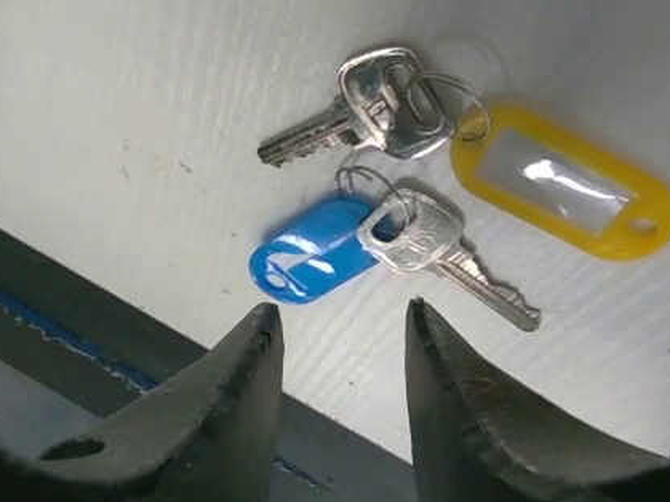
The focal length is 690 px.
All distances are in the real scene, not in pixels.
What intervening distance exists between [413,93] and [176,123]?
0.067 metres

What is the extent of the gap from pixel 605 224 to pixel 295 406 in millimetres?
152

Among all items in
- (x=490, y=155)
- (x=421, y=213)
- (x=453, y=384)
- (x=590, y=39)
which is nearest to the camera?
(x=453, y=384)

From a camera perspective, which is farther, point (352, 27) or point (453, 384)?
point (352, 27)

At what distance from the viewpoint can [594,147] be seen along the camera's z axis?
13.3 centimetres

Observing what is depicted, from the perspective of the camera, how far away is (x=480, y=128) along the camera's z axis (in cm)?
13.7

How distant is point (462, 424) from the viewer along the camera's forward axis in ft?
0.266

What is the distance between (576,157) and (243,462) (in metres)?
0.088

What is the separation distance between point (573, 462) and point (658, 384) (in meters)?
0.122

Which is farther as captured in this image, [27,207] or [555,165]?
[27,207]

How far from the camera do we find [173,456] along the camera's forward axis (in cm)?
6.9

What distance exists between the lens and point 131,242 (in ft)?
0.730

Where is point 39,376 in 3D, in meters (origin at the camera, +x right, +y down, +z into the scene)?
(-0.149, 0.062, 0.345)

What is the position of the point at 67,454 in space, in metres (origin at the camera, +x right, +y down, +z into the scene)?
(-0.027, 0.021, 0.070)

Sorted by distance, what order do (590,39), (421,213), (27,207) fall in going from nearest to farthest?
(590,39)
(421,213)
(27,207)

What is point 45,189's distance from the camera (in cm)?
22.0

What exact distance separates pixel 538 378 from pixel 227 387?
11.9cm

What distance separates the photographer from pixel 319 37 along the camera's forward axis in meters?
0.139

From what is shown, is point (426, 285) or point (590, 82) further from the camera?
point (426, 285)

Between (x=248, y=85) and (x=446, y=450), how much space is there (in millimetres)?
101

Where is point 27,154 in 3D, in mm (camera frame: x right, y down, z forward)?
(-94, -30, 209)

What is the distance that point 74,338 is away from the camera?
30.0cm

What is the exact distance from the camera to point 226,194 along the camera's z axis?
0.187 m
